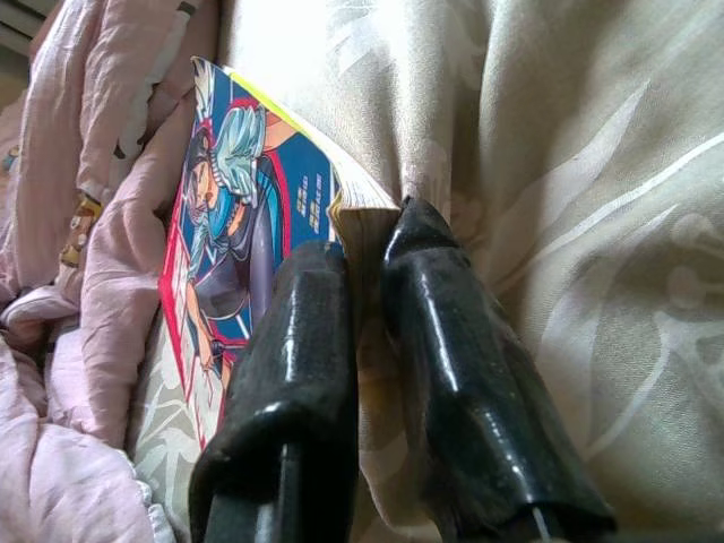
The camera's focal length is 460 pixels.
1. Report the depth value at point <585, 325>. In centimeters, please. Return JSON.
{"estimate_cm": 9.3}
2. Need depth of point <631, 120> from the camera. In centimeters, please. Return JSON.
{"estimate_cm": 9.4}
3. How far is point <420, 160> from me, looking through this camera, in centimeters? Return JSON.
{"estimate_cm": 11.4}
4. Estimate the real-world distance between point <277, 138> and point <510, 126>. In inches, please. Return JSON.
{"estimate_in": 3.1}
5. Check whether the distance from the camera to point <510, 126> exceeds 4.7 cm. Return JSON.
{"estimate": true}
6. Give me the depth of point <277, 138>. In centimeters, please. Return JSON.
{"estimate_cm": 15.5}
